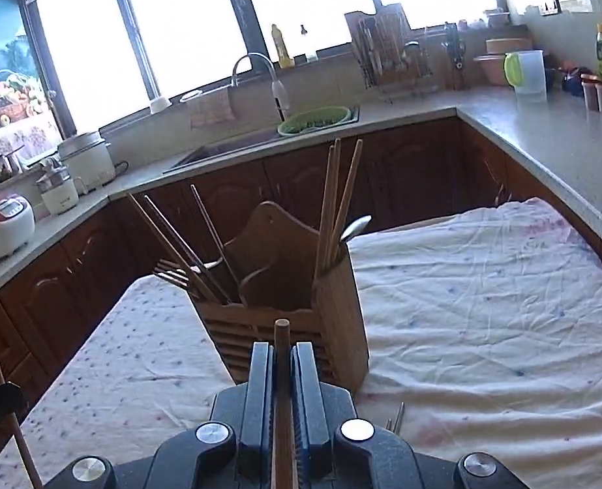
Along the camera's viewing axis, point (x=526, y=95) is 105.6 centimeters out.
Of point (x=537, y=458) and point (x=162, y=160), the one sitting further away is point (x=162, y=160).
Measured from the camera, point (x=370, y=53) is 149.7 centimeters away.
